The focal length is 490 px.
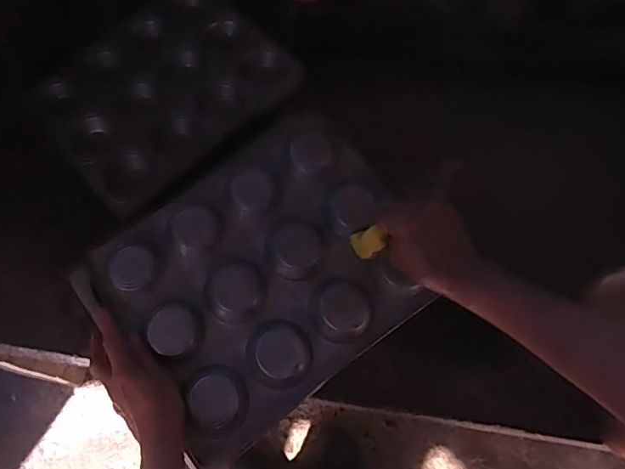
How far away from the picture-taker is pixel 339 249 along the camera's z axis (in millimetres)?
535

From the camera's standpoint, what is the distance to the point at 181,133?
0.618m

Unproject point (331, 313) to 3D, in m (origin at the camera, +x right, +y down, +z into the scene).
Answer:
(0.016, 0.080, 0.519)

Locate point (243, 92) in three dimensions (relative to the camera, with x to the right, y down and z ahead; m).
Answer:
(-0.095, -0.192, 0.654)

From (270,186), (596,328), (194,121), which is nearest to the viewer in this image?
(596,328)

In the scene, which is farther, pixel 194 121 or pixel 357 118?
pixel 357 118

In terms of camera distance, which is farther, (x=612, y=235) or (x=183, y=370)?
(x=612, y=235)

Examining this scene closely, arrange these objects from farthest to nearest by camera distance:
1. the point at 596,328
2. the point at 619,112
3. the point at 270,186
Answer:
1. the point at 619,112
2. the point at 270,186
3. the point at 596,328

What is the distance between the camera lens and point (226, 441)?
1.556ft

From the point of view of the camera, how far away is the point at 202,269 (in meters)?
0.509

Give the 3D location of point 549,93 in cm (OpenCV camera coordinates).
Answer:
(35.6, -21.8, 82.3)

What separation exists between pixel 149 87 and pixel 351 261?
362 mm

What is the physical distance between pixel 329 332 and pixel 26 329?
13.68 inches

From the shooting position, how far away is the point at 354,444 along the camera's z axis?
4.117ft

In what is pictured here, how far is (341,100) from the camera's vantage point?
84.8 centimetres

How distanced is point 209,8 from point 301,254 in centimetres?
40.8

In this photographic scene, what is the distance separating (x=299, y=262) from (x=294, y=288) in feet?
0.093

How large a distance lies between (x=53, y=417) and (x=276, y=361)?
0.983 metres

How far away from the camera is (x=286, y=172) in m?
0.547

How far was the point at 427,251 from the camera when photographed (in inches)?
18.87

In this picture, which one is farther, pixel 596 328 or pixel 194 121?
pixel 194 121

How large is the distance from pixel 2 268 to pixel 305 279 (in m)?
0.362

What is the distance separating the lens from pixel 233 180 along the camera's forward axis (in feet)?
1.767
